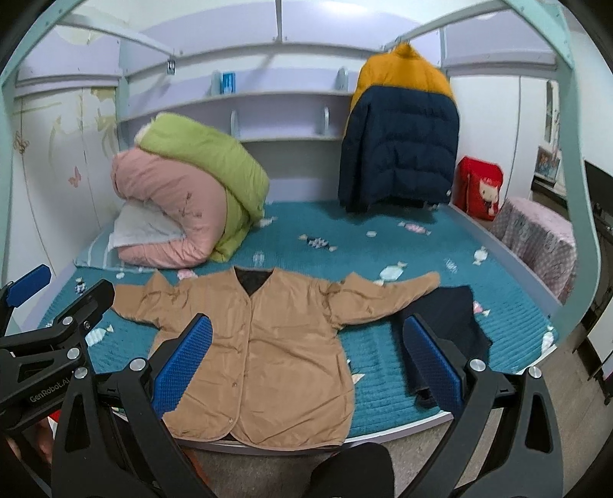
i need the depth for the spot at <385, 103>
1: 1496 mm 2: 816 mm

2

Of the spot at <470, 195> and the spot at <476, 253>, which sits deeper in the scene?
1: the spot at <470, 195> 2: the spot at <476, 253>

1

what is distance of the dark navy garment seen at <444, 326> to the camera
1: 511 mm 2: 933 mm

1

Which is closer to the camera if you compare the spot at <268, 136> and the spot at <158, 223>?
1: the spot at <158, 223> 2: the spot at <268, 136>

1

